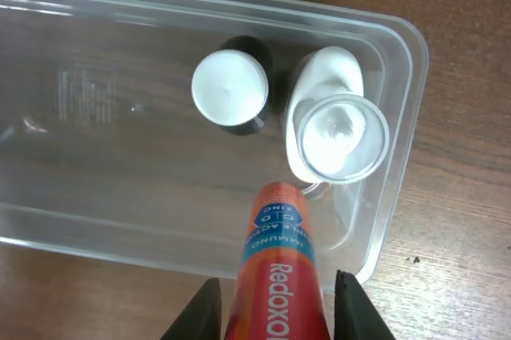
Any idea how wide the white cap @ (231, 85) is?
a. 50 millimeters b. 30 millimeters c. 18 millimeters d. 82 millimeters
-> b
